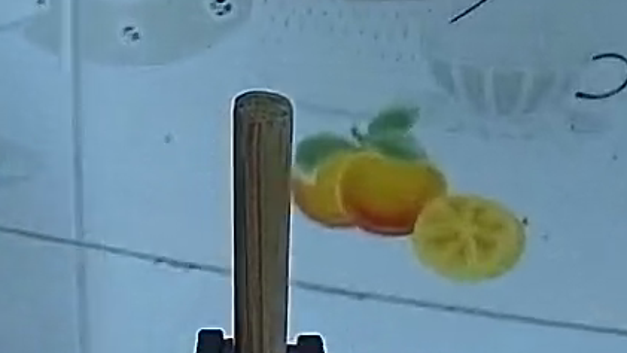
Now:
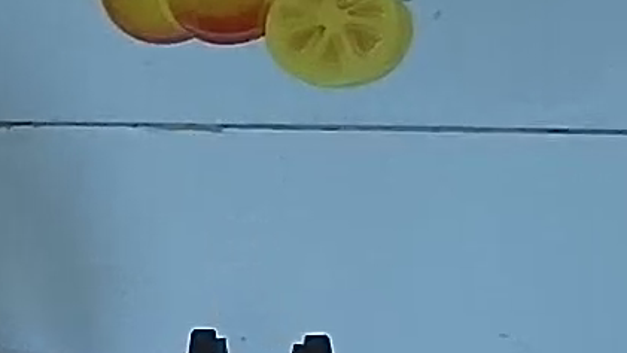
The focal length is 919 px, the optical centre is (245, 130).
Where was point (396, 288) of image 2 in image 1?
out of view
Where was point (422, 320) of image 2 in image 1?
out of view
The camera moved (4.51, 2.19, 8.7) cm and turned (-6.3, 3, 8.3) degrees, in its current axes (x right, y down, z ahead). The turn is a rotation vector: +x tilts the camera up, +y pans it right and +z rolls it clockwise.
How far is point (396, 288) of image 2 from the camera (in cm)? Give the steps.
In image 1: out of view, so can't triangulate
Depth by eye ≈ 31.9 cm
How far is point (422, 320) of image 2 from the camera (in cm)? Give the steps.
In image 1: out of view, so can't triangulate
Depth by eye ≈ 32.2 cm
